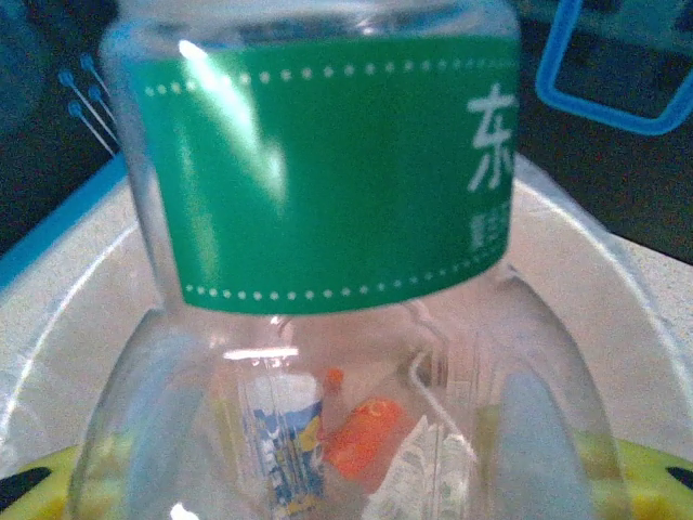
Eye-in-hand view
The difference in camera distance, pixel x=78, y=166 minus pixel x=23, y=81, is 108 millimeters.
